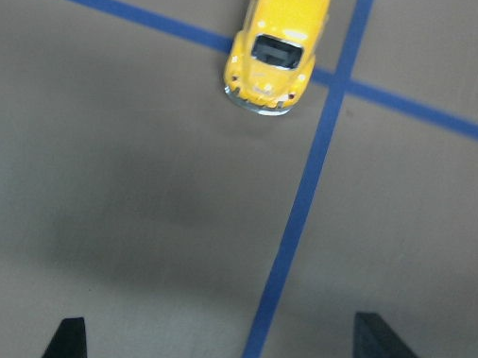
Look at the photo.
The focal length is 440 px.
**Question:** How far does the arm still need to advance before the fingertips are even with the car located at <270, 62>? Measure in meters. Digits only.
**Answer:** 0.107

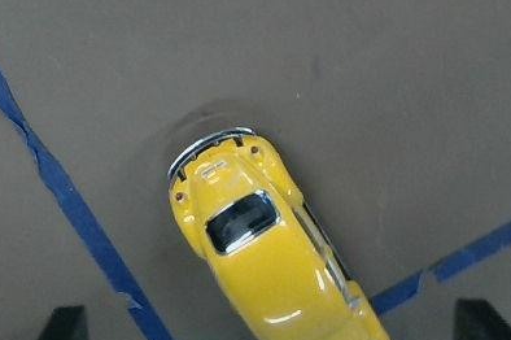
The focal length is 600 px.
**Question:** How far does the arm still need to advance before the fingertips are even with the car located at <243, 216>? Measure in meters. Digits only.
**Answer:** 0.063

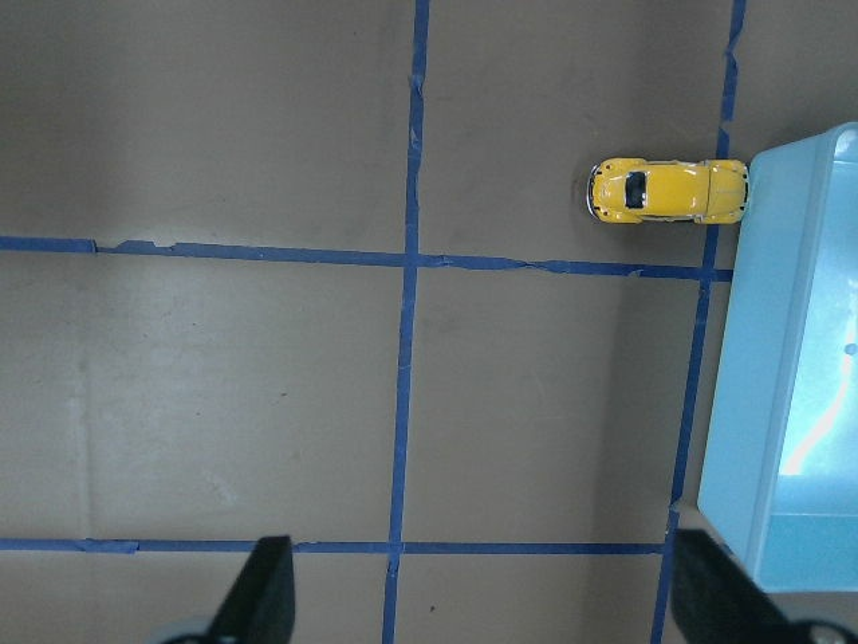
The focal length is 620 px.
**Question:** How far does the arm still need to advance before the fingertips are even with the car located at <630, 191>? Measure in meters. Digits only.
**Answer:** 0.307

